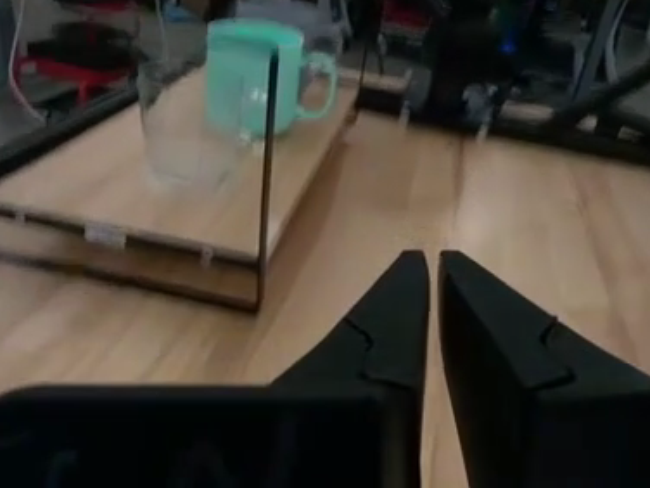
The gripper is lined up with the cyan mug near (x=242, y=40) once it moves 13.9 cm left and 0.9 cm up.
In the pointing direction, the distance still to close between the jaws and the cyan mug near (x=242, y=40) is 39.4 cm.
